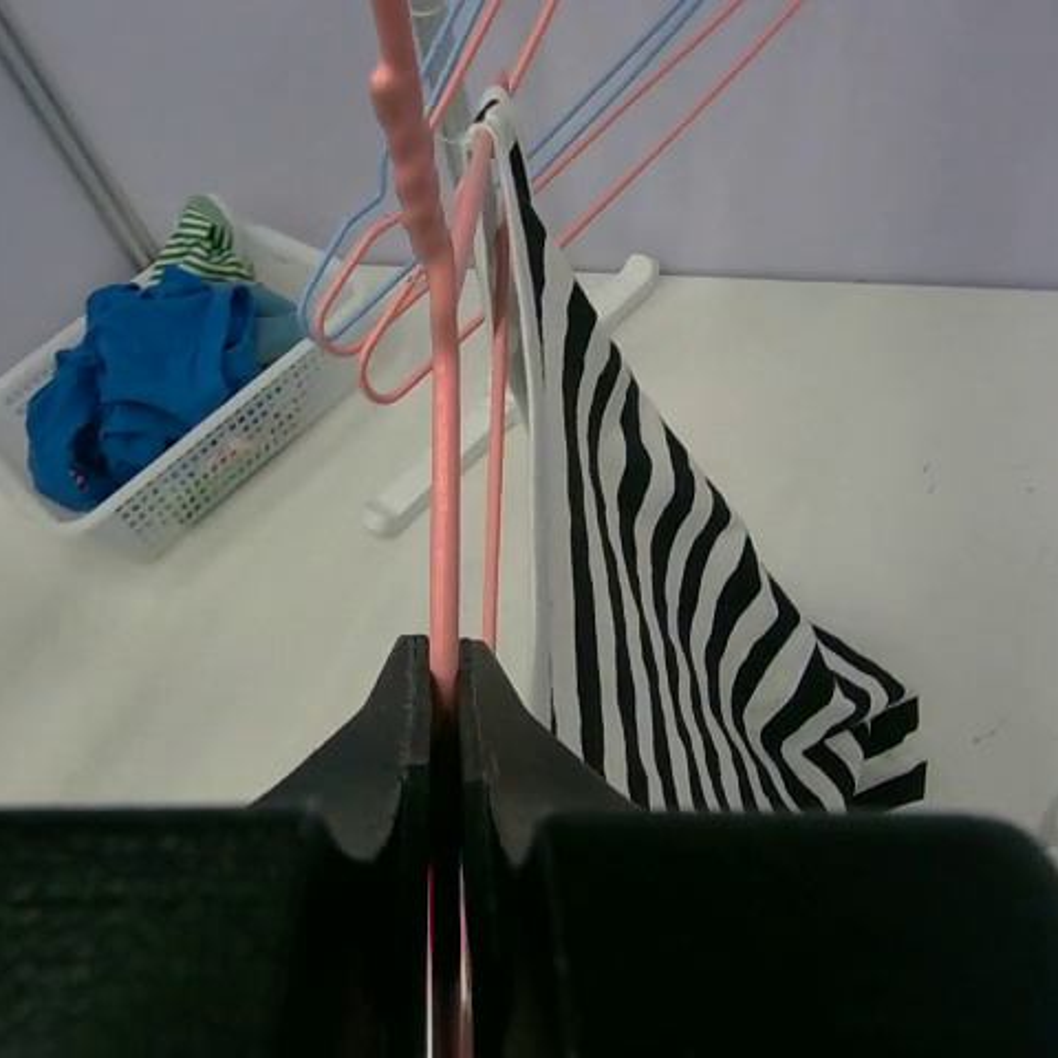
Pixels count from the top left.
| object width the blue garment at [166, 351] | 13.3 cm |
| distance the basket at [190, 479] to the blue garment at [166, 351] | 11.0 cm |
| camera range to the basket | 73.2 cm |
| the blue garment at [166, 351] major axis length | 23.1 cm |
